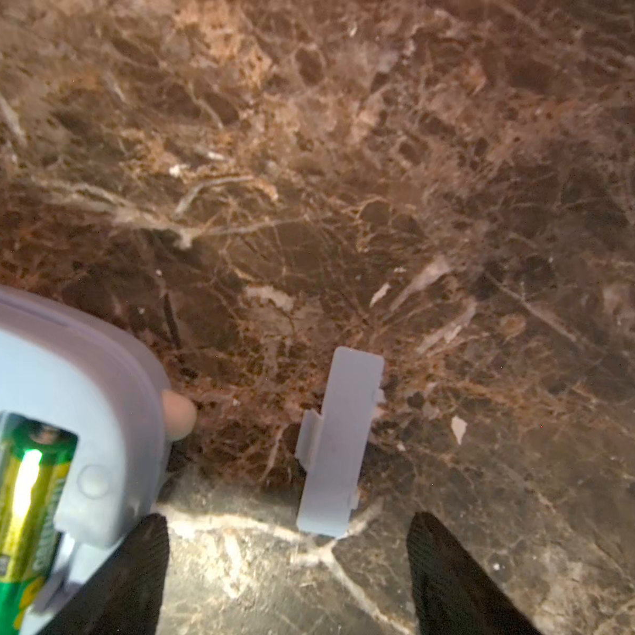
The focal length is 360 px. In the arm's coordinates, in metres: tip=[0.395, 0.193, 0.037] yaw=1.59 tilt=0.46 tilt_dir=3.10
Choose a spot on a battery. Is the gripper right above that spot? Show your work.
Battery: pixel (41, 446)
Spot straight below the gripper: (285, 491)
Offset right in the image ~ -0.056 m
Offset up in the image ~ 0.025 m
Image right, in the arm's axes = (cos(yaw), sin(yaw)) = (cos(1.59), sin(1.59)) = (-0.019, 1.000)
Image up, in the arm's axes = (-sin(yaw), cos(yaw)) = (-1.000, -0.019)
Move = offset right * image right + offset up * image up = -0.056 * (-0.019, 1.000) + 0.025 * (-1.000, -0.019) = (-0.024, -0.056) m
Target = tip + move = (0.395, 0.193) + (-0.024, -0.056) = (0.371, 0.137) m
Distance to move = sqrt((-0.024)**2 + (-0.056)**2) = 0.061 m
Lined up (within 0.02 m)? 0.061 >= 0.02, so no
